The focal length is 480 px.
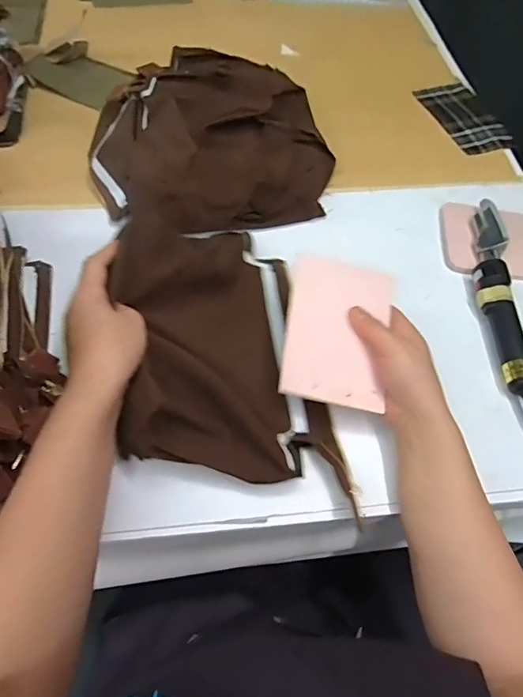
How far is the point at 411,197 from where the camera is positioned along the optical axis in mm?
654

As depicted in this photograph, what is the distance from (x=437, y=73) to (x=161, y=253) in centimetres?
66.6

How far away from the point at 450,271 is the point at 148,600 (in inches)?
21.91

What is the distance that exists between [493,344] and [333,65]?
62.9 centimetres

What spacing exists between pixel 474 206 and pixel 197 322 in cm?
41.2

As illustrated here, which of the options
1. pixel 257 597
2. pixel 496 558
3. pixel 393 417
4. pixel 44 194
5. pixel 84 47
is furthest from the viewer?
pixel 84 47

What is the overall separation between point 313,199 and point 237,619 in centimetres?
51.4

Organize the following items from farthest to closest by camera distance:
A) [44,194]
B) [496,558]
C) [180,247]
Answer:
[44,194] → [180,247] → [496,558]

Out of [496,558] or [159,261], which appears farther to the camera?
[159,261]

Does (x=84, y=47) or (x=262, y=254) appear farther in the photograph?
(x=84, y=47)

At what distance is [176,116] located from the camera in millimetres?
620

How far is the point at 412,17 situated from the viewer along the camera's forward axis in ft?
3.095

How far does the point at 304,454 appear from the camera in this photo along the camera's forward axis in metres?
0.464

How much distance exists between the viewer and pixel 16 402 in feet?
1.397

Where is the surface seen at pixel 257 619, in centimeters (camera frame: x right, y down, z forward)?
(-0.5, 29.0, 51.5)

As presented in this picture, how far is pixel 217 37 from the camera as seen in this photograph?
0.911 m

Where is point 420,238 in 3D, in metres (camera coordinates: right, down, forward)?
(0.210, -0.146, 0.636)

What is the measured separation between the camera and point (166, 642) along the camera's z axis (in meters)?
0.506

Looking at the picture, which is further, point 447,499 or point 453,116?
point 453,116

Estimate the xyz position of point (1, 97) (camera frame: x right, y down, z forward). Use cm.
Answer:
(-36.8, -35.5, 68.1)

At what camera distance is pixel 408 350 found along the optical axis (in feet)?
1.440

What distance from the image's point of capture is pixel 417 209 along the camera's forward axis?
650 mm

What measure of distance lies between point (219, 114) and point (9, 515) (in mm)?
529
